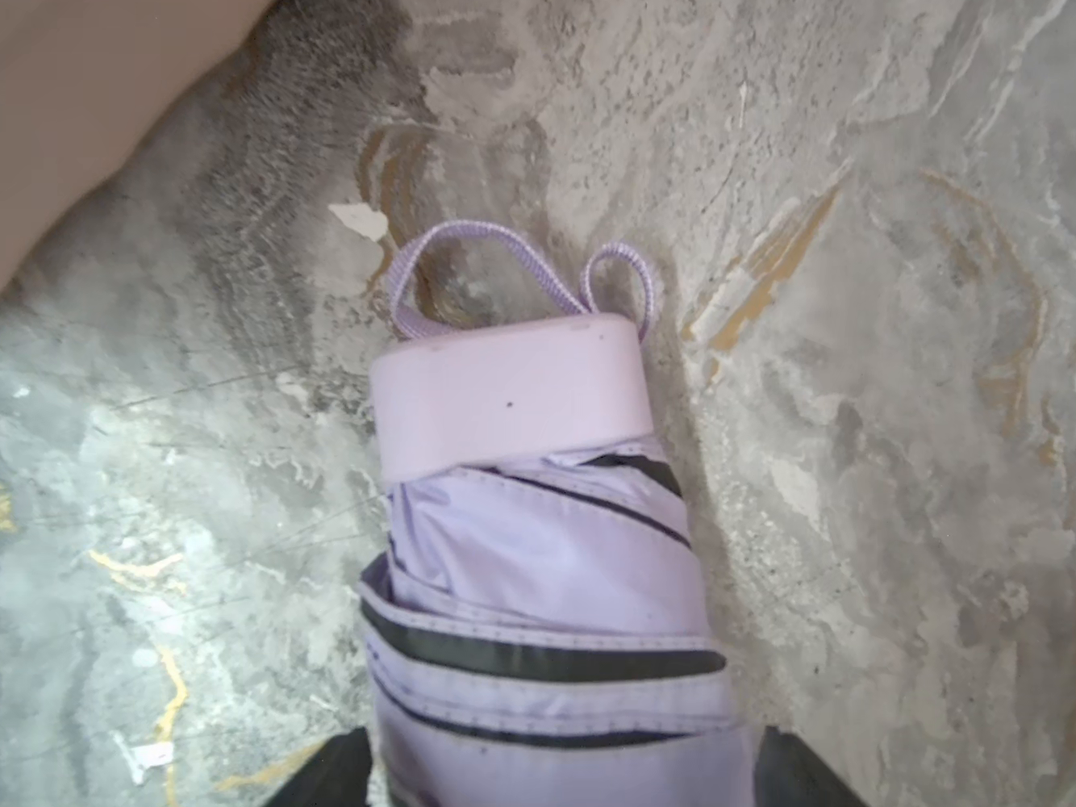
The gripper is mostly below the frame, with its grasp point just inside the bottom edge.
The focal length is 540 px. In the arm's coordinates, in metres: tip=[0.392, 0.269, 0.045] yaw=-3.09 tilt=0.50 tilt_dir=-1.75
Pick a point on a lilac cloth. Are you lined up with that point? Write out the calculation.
Lilac cloth: pixel (546, 615)
Going straight down, the gripper lands at: (555, 690)
Offset right in the image ≈ -0.005 m
Offset up in the image ≈ 0.024 m
Image right, in the arm's axes = (cos(yaw), sin(yaw)) = (cos(-3.09), sin(-3.09)) = (-0.999, -0.052)
Image up, in the arm's axes = (-sin(yaw), cos(yaw)) = (0.052, -0.999)
Move = offset right × image right + offset up × image up = -0.005 × (-0.999, -0.052) + 0.024 × (0.052, -0.999) = (0.006, -0.024) m
Goal = tip + move = (0.392, 0.269) + (0.006, -0.024) = (0.398, 0.245) m
Distance to move = √(0.006² + (-0.024)²) = 0.025 m
Lined up (within 0.02 m)? 0.025 ≥ 0.02, so no
